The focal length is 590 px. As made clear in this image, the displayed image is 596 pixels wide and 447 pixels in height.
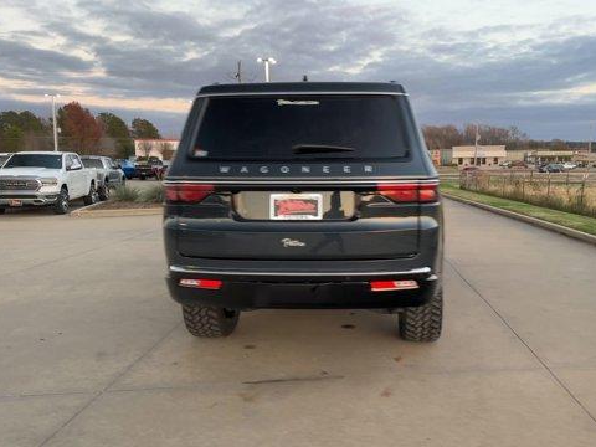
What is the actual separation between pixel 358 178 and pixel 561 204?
51.6ft

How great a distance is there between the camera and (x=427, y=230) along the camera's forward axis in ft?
12.3

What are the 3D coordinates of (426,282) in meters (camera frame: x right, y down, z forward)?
(0.84, 0.38, 3.81)

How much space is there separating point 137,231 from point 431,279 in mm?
9587

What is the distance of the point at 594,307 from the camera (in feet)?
19.1

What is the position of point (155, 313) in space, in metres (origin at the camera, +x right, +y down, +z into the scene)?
(-1.41, 0.89, 5.95)

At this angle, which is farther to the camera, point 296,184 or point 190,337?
point 190,337

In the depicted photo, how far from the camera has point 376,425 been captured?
11.3 feet

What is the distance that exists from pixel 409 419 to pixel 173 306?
11.0 ft

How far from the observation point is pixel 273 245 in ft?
12.3

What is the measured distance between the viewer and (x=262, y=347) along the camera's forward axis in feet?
16.0

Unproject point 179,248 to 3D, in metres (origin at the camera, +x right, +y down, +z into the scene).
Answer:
(-0.78, 0.17, 3.96)

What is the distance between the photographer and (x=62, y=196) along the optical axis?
16317 mm

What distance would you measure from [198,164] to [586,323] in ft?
12.4

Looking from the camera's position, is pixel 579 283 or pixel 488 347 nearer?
pixel 488 347

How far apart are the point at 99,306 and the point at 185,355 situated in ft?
6.50

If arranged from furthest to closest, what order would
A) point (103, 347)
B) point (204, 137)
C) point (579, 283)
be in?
point (579, 283), point (103, 347), point (204, 137)

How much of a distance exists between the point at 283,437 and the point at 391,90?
235 cm

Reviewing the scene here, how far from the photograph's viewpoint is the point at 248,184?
3.77 metres

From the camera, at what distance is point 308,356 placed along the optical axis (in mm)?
4620

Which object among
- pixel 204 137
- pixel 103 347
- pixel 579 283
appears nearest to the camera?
pixel 204 137

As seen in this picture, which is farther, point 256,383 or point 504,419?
point 256,383

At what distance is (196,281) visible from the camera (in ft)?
12.9
